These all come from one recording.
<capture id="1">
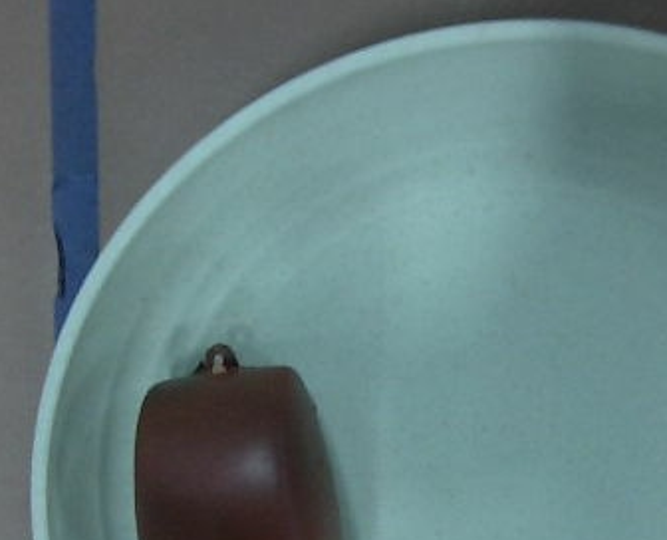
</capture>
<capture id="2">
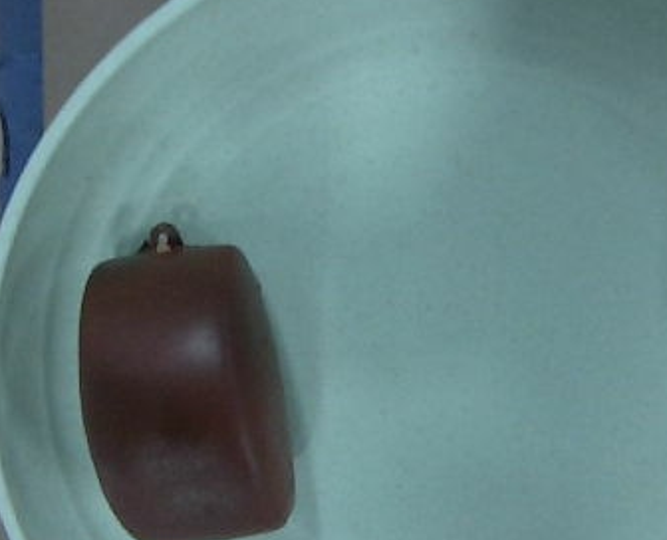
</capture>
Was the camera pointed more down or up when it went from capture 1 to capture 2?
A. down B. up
A
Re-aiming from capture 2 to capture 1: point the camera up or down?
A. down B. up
B
